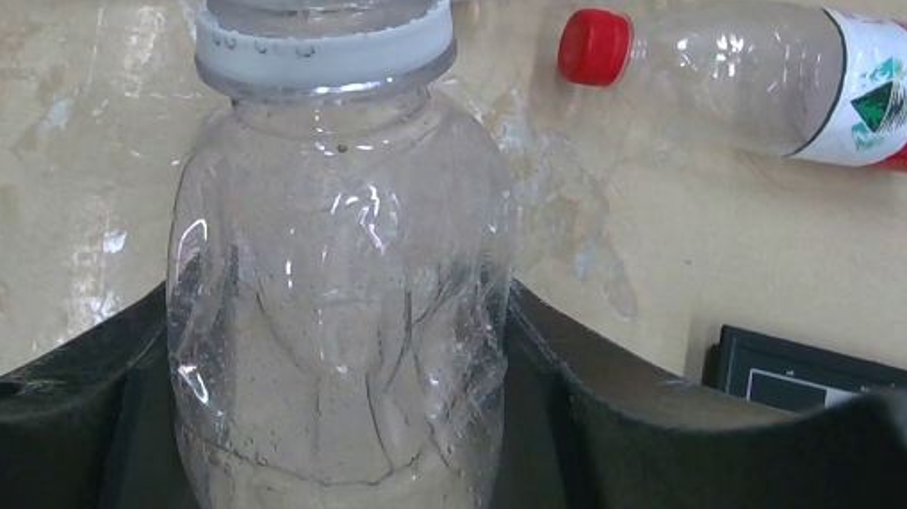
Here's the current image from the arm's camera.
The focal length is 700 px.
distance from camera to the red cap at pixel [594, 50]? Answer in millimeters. 285mm
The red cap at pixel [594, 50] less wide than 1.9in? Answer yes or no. yes
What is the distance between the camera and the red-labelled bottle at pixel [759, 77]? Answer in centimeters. 28.4cm
